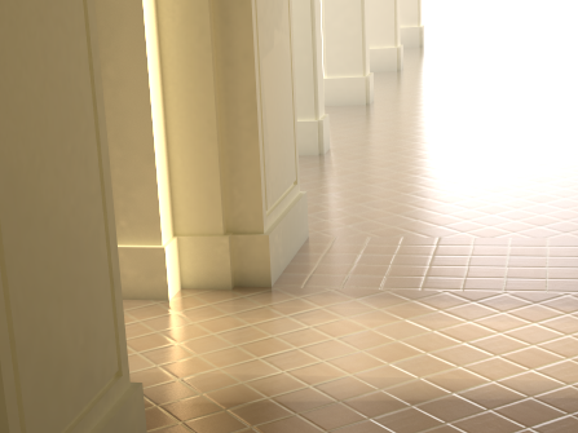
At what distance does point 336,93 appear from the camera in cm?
1768

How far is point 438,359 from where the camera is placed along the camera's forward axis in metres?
7.30

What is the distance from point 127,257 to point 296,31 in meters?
5.77

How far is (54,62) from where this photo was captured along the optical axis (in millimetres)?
5011

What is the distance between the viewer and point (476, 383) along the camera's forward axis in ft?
22.7

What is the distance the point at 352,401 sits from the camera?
671 cm

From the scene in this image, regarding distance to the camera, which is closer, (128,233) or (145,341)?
(145,341)

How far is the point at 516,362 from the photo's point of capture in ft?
23.6

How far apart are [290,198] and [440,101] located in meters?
8.15

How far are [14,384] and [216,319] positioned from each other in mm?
3678

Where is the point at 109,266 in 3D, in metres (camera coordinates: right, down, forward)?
(-0.91, 0.26, 5.70)

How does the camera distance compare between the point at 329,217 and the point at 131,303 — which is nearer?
the point at 131,303

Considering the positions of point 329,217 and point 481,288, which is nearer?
point 481,288

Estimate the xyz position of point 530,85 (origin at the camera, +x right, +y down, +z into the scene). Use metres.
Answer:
(3.72, -2.01, 18.43)

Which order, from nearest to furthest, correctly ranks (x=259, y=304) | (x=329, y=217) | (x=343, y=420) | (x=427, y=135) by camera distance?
(x=343, y=420) < (x=259, y=304) < (x=329, y=217) < (x=427, y=135)

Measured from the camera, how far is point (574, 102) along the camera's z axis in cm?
1662

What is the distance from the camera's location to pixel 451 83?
19262 mm

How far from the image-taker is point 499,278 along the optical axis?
8.88 metres

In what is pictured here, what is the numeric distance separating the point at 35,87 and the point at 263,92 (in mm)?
4134

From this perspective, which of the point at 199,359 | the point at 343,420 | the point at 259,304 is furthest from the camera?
the point at 259,304

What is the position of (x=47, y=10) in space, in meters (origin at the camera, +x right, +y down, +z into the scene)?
(-1.06, -0.90, 4.93)

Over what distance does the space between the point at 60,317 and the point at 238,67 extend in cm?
394

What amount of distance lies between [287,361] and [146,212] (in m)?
1.92
